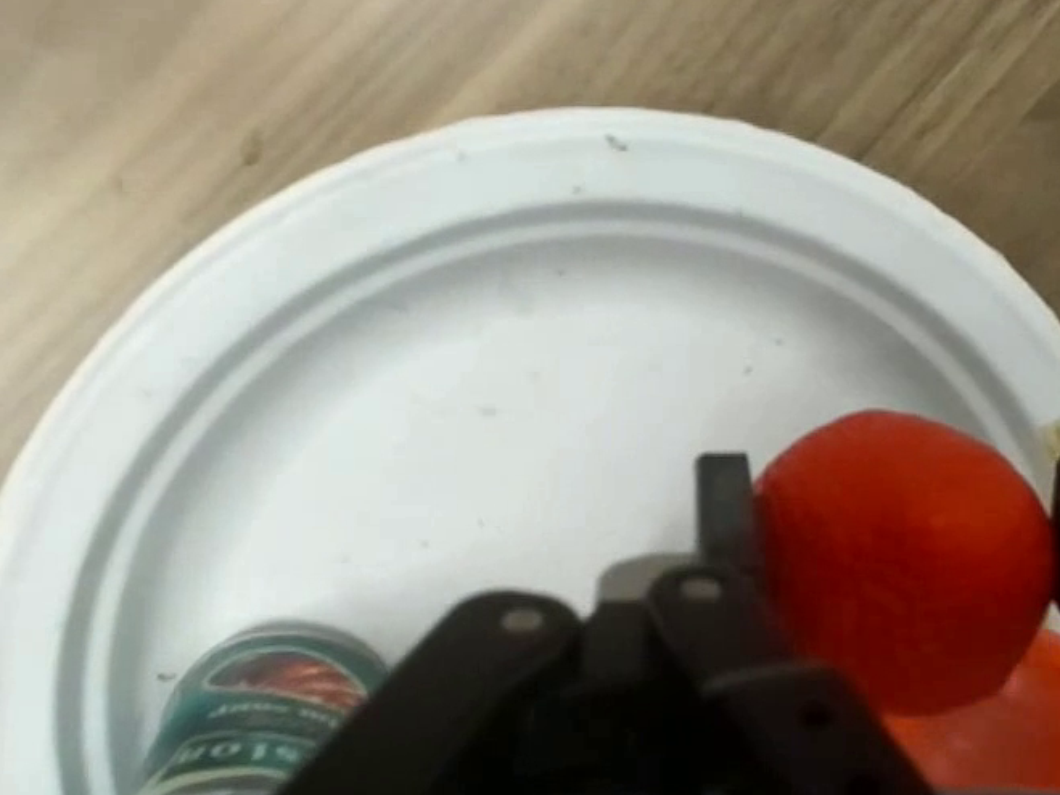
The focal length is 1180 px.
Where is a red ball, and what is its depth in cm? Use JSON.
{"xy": [906, 533], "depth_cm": 14.8}
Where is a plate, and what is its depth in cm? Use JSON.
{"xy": [385, 420], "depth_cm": 21.8}
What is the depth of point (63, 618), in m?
0.198
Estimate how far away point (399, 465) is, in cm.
22.0
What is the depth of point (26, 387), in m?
0.210
